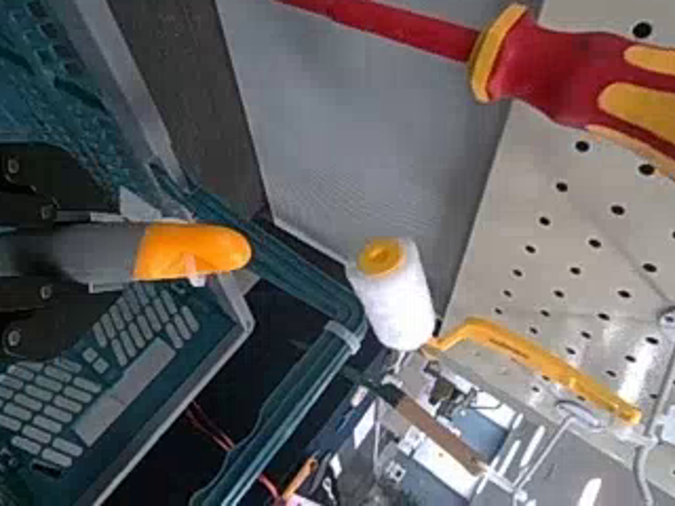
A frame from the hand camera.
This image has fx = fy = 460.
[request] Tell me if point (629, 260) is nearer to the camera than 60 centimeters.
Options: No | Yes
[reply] Yes
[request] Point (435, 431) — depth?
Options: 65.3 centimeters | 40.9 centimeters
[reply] 40.9 centimeters
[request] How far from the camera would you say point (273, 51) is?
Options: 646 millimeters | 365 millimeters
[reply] 365 millimeters
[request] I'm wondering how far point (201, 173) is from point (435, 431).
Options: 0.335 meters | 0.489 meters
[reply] 0.335 meters
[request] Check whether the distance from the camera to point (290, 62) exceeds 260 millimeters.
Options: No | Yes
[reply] Yes
